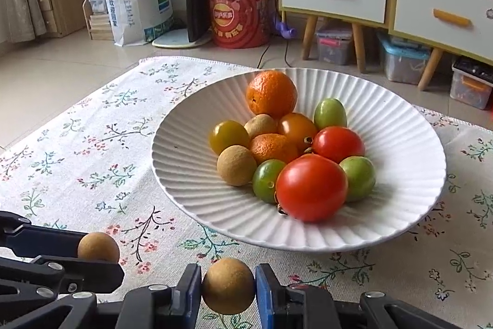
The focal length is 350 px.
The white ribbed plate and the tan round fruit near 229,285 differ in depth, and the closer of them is the tan round fruit.
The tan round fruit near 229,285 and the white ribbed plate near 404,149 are 0.182 m apart.
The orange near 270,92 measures 0.041 m across.
